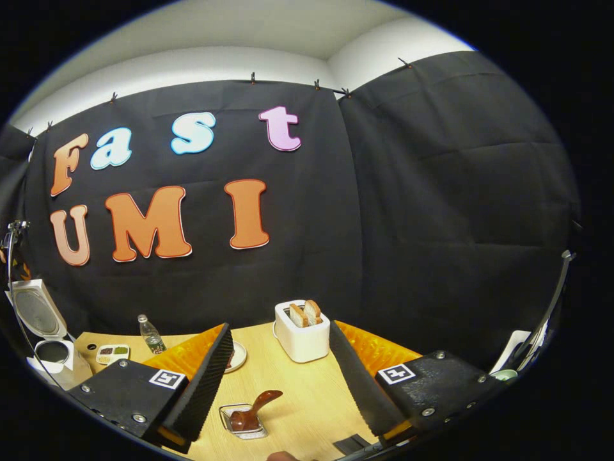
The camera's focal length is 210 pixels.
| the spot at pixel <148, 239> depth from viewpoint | 61.4cm. |
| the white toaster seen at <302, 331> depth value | 47.3cm. |
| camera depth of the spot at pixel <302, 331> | 47.5cm. |
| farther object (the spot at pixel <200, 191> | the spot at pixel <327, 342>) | The spot at pixel <200, 191>. |
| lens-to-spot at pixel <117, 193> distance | 54.0cm. |
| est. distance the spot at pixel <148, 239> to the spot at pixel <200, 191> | 30.3cm. |
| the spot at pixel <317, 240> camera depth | 91.4cm. |
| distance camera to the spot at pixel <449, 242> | 63.2cm. |
